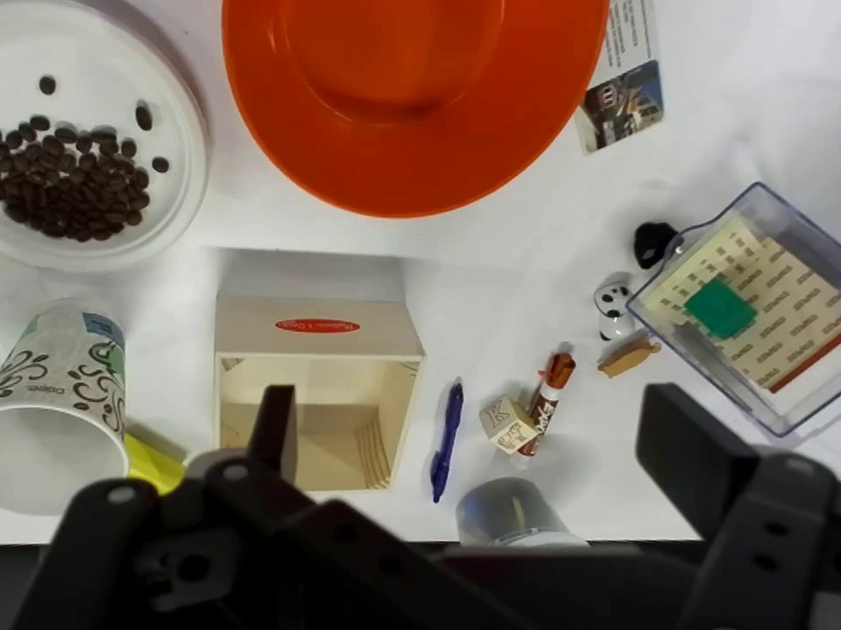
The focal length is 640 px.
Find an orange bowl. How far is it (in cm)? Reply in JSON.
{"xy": [408, 165], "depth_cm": 34.4}
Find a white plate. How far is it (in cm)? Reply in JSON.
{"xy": [168, 210], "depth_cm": 37.3}
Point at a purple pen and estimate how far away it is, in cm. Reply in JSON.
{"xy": [448, 437], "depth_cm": 52.7}
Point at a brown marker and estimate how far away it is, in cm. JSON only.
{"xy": [550, 394], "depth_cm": 50.3}
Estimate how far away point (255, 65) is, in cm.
30.0
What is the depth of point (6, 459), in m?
0.36
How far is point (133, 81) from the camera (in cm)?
32.8
